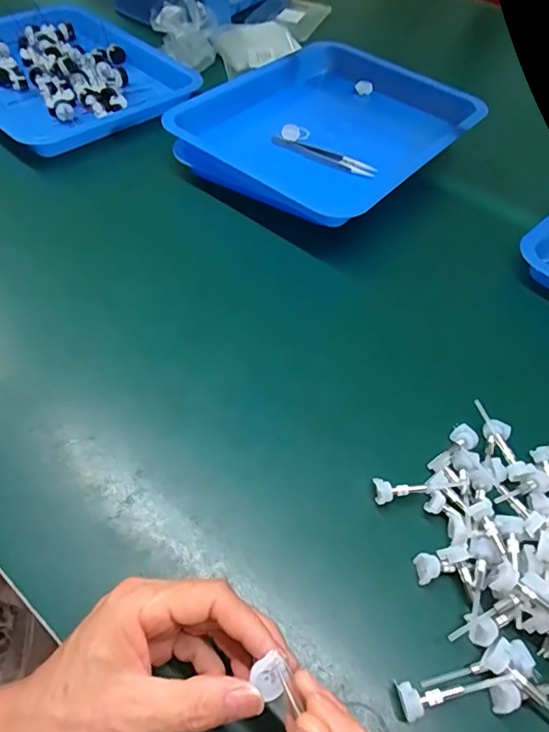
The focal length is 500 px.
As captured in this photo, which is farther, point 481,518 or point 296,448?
point 296,448

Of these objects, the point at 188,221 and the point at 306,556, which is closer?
the point at 306,556

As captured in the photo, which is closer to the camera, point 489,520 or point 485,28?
point 489,520

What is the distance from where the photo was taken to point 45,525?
1.096ft

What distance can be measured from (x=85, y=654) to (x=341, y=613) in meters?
0.160

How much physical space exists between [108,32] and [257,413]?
26.86 inches

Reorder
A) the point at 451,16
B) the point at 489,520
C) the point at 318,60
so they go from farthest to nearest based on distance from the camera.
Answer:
the point at 451,16
the point at 318,60
the point at 489,520

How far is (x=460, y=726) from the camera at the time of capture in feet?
0.933

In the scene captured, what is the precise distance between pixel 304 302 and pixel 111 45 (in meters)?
0.535

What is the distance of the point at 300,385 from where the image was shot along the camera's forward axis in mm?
420

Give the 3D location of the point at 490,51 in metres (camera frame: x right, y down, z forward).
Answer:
(0.522, -0.759, 1.202)

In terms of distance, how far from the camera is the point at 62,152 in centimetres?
59.7

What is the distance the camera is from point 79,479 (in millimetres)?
356

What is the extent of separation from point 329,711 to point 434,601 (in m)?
0.152

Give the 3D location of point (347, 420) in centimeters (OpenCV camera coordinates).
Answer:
(5.9, 4.4, 40.4)

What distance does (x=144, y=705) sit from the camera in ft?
0.711

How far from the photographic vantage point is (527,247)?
1.643 feet

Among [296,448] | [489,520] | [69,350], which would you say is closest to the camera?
[489,520]

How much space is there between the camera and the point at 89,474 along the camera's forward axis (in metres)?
0.360

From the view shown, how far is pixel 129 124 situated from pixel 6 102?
0.170m

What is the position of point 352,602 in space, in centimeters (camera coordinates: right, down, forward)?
(5.0, 15.2, 32.1)

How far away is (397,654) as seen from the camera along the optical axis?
30.4 centimetres

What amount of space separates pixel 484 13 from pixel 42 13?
0.942 metres
